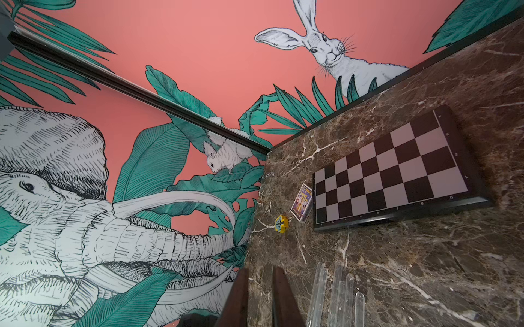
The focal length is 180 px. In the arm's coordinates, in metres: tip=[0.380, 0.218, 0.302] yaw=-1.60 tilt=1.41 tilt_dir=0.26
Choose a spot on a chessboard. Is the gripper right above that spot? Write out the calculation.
Chessboard: at (412, 175)
Where the gripper would land: (496, 320)
Gap right in the image ≈ 0.023 m (measured in the arm's xy plane; from this camera angle, the point appears left of the landing spot)
Gap up in the image ≈ 0.163 m
Image right, in the arm's axes = (cos(yaw), sin(yaw)) = (cos(-1.60), sin(-1.60)) = (-0.029, -1.000)
Image up, in the arm's axes = (-sin(yaw), cos(yaw)) = (1.000, -0.029)
Move = gap right · image right + gap up · image up = 0.023 · (-0.029, -1.000) + 0.163 · (1.000, -0.029) = (0.162, -0.028) m
Goal = tip + move = (0.380, 0.218) + (0.162, -0.028) = (0.542, 0.190) m
Length of the move = √(0.162² + (-0.028)²) = 0.164 m
Lined up (within 0.02 m)? 0.164 ≥ 0.02, so no
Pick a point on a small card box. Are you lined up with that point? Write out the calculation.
Small card box: at (303, 205)
Where the gripper would land: (496, 320)
Gap right in the image ≈ -0.225 m
Gap up in the image ≈ 0.257 m
Image right, in the arm's axes = (cos(yaw), sin(yaw)) = (cos(-1.60), sin(-1.60)) = (-0.029, -1.000)
Image up, in the arm's axes = (-sin(yaw), cos(yaw)) = (1.000, -0.029)
Move = gap right · image right + gap up · image up = -0.225 · (-0.029, -1.000) + 0.257 · (1.000, -0.029) = (0.264, 0.218) m
Goal = tip + move = (0.380, 0.218) + (0.264, 0.218) = (0.644, 0.436) m
Length of the move = √(0.264² + 0.218²) = 0.342 m
Lined up (within 0.02 m)? 0.342 ≥ 0.02, so no
